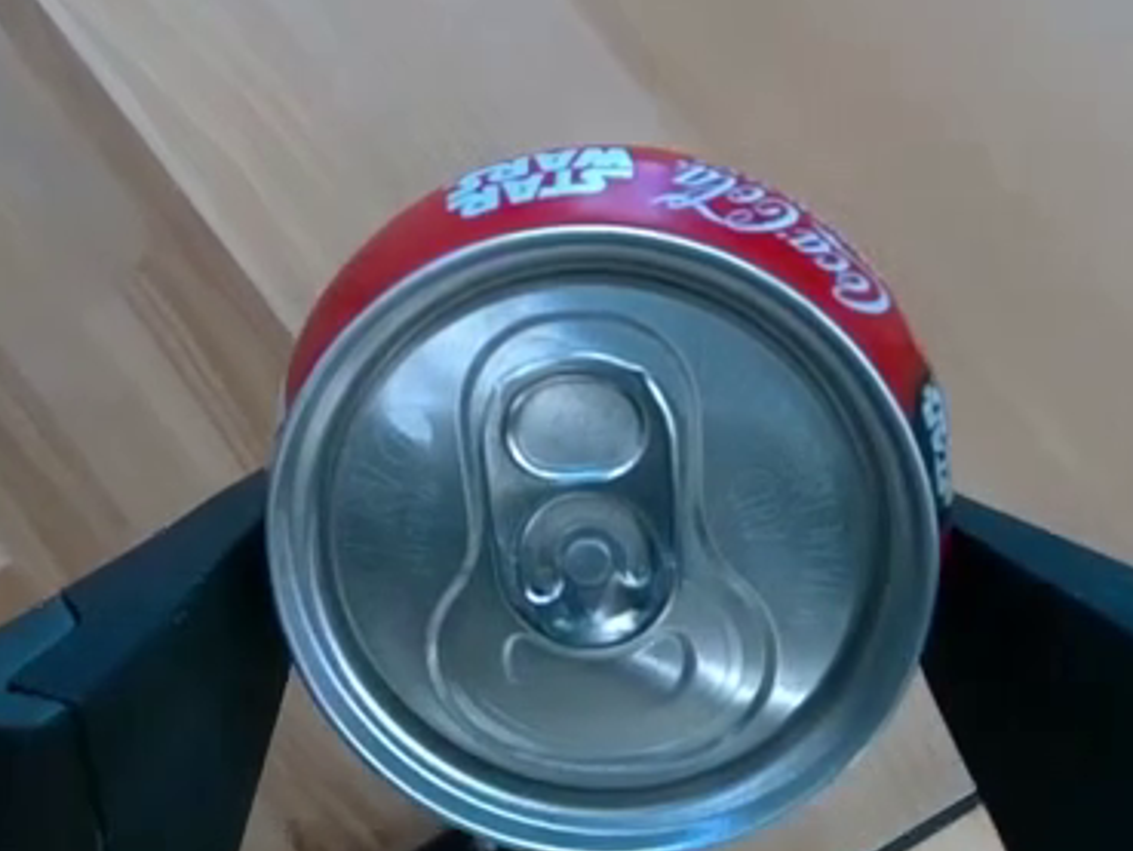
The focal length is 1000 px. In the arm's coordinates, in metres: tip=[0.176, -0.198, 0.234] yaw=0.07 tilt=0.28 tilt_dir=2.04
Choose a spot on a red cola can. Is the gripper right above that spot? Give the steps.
Red cola can: at (600, 520)
Where the gripper would land: (625, 517)
Error right in the image ≈ -0.002 m
Error up in the image ≈ 0.007 m
Image right, in the arm's axes = (cos(yaw), sin(yaw)) = (cos(0.07), sin(0.07)) = (0.998, 0.070)
Image up, in the arm's axes = (-sin(yaw), cos(yaw)) = (-0.070, 0.998)
Move = error right × image right + error up × image up = -0.002 × (0.998, 0.070) + 0.007 × (-0.070, 0.998) = (-0.002, 0.007) m
Goal = tip + move = (0.176, -0.198) + (-0.002, 0.007) = (0.174, -0.191) m
Distance to move = √((-0.002)² + 0.007²) = 0.007 m
Lined up (within 0.02 m)? 0.007 < 0.02, so yes
